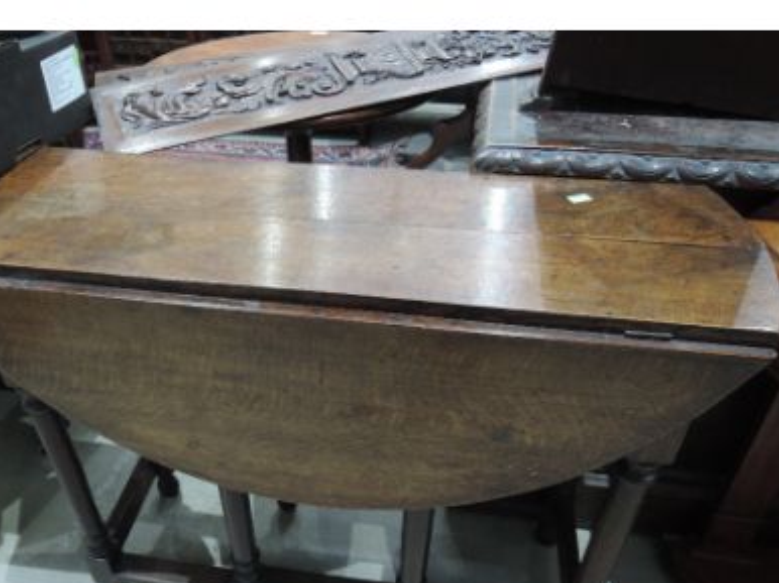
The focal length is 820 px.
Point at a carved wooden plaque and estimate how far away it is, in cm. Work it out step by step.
Pixel: (299, 83)
Endpoints: (97, 115), (549, 39)
Size in pixels = √((549 - 97)² + (115 - 39)²) = 458 px
True size ≈ 81.9 cm
Distance from the camera = focal length × true size / size in pixels = 820 × 81.9 / 458 = 146.6 cm
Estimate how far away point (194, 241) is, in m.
0.989
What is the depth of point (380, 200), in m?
1.061
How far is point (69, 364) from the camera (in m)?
1.006
